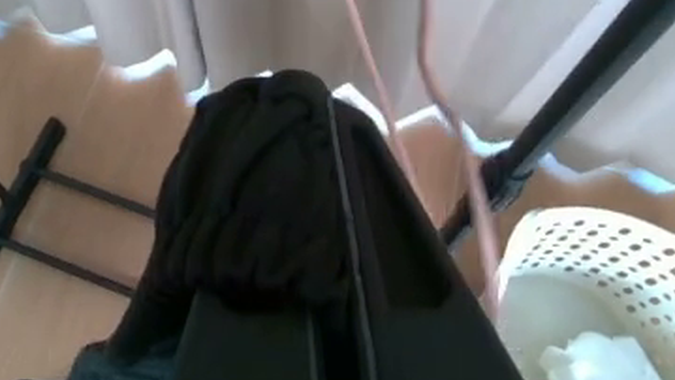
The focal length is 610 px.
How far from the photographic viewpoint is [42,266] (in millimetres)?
1190

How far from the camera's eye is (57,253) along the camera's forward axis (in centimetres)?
120.1

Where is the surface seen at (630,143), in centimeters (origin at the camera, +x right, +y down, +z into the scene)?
(56.5, -9.3, 126.2)

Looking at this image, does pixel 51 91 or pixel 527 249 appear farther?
pixel 51 91

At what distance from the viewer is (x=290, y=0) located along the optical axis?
1032 mm

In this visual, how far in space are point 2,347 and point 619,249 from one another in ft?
3.688

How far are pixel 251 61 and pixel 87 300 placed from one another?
1.922ft

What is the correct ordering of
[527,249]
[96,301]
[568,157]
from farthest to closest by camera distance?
[568,157], [96,301], [527,249]

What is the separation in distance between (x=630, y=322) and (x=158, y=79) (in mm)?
1079

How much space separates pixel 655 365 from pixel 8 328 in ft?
3.900

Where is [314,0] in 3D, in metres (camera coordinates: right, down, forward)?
(-0.039, -0.313, 0.997)

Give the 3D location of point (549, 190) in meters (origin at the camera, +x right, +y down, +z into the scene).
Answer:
(0.444, -0.001, 1.363)

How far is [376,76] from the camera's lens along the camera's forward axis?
1217 mm

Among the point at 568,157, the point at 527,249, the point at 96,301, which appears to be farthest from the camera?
the point at 568,157

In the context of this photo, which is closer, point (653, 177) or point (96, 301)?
point (96, 301)

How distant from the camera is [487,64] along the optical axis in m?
1.160

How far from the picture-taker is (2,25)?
1.361 metres

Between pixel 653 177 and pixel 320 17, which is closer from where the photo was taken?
pixel 320 17

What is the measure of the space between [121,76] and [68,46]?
163 millimetres

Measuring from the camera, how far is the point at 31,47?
1.366m

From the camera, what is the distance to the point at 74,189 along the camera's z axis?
125.3 cm

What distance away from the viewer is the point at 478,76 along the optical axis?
1.201 meters

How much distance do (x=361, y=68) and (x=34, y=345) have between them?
840mm
